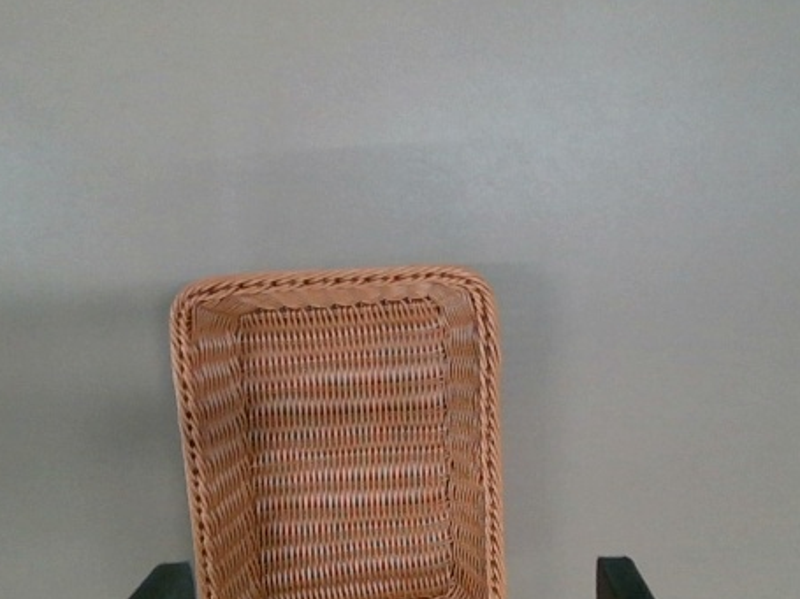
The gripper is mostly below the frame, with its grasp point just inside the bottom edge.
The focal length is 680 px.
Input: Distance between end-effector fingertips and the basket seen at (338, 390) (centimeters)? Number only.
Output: 41.4
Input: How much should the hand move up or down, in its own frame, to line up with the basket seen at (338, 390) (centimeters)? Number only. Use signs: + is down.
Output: 4.3
